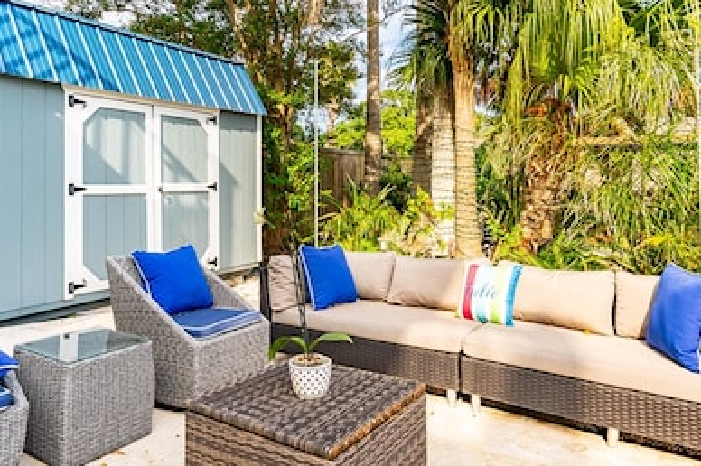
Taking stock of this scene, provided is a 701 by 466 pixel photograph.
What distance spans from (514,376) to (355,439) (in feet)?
4.59

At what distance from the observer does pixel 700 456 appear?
8.78 feet

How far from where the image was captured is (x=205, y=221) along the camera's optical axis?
6.14 metres

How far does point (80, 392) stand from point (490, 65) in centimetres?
378

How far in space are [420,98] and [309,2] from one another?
3550 millimetres

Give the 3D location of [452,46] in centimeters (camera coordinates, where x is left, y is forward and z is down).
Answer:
(-78, 436, -145)

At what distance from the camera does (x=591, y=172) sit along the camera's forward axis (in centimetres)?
440

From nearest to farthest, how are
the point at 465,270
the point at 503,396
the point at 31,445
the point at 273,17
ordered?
the point at 31,445, the point at 503,396, the point at 465,270, the point at 273,17

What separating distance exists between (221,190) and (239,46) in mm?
2790

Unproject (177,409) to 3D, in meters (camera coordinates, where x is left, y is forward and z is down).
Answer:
(0.90, 3.04, 0.91)

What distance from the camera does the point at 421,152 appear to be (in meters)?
6.27

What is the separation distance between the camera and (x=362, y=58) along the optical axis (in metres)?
9.24

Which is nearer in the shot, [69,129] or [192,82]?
[69,129]

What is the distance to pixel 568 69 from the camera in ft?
13.7

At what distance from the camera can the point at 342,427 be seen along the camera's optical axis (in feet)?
6.04

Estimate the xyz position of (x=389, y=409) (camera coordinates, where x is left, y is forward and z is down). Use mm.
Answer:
(-126, 1991, 583)

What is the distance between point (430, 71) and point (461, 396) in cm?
265

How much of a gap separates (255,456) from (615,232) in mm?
3345

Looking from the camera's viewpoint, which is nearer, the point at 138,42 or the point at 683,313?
the point at 683,313

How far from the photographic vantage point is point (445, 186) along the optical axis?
487cm

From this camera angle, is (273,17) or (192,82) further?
(273,17)

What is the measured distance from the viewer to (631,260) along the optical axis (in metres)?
4.24

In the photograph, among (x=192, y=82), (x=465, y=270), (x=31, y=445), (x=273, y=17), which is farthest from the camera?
(x=273, y=17)
